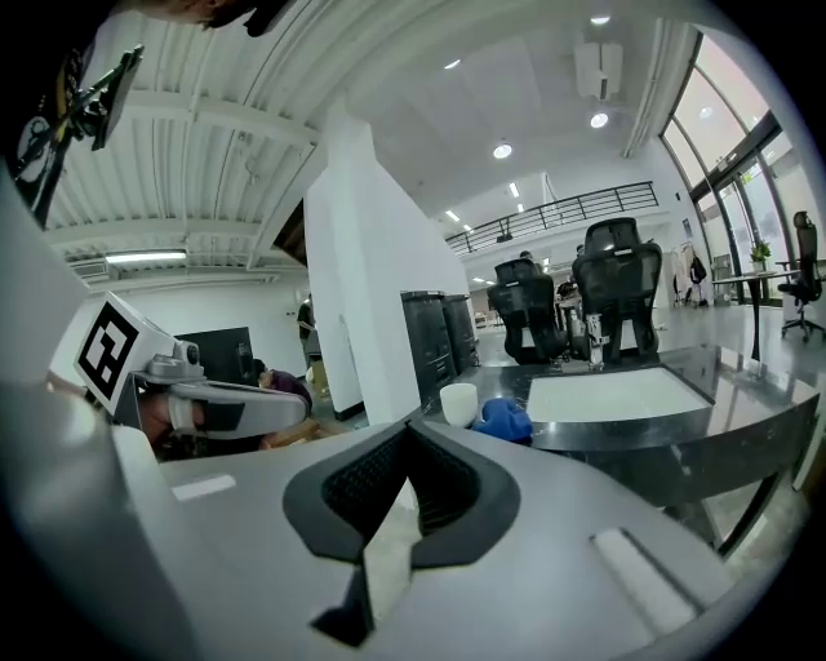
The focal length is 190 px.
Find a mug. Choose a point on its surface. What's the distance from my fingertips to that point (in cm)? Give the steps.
Where the fingertips would meet: at (400, 419), depth ≈ 10.7 cm
Mug: at (458, 403), depth ≈ 38.5 cm
Forward = object depth − fingertip depth = 38.5 − 10.7 = 27.8 cm
Right of the fingertips ≈ 10.4 cm
Down from the fingertips ≈ 10.5 cm
Distance = √(forward² + right² + down²) = √(27.8² + 10.4² + 10.5²) = 31.5 cm
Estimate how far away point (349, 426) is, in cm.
162.8
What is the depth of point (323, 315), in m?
1.739
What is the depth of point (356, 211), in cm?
88.4
